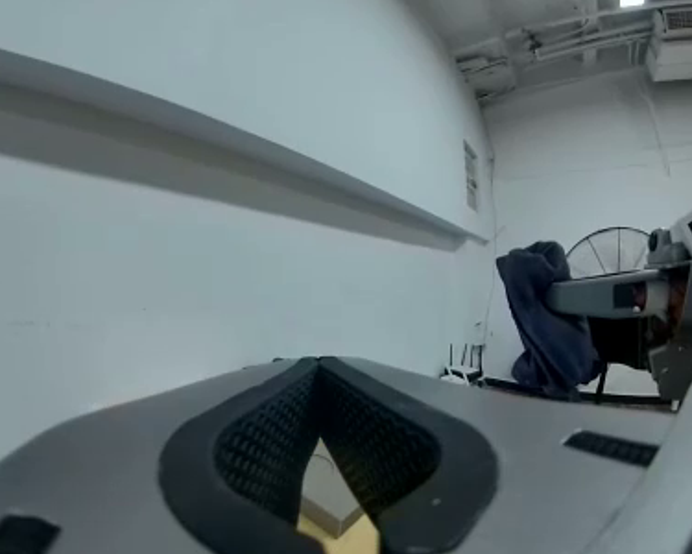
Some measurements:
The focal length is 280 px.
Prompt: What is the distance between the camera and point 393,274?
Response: Looks like 148.4 cm.

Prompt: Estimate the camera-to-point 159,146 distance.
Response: About 55.8 cm from the camera.

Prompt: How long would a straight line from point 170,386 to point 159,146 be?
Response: Just about 62.9 cm.

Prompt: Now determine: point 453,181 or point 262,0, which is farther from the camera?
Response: Probably point 453,181.

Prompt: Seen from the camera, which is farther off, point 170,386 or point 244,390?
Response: Point 170,386 is the farther one.

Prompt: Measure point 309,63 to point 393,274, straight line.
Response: About 107.4 cm.

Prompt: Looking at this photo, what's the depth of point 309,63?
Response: Estimated at 71.6 cm.

